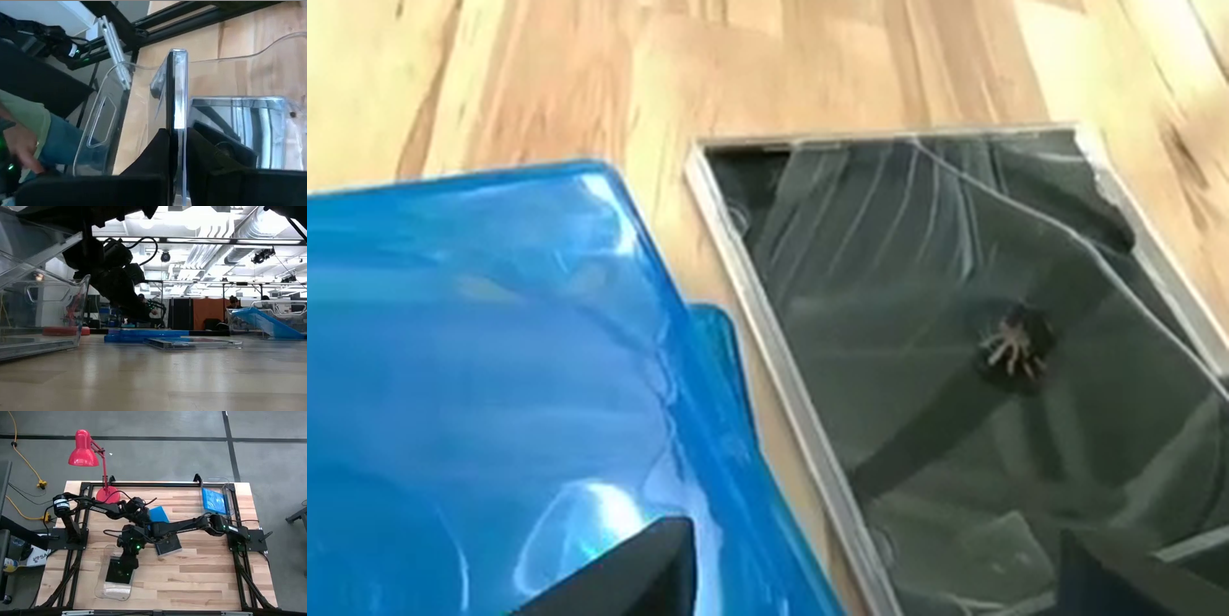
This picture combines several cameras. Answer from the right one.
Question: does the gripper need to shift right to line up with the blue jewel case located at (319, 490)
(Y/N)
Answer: N.

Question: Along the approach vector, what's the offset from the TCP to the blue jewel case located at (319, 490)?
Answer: Around 2.8 centimeters forward.

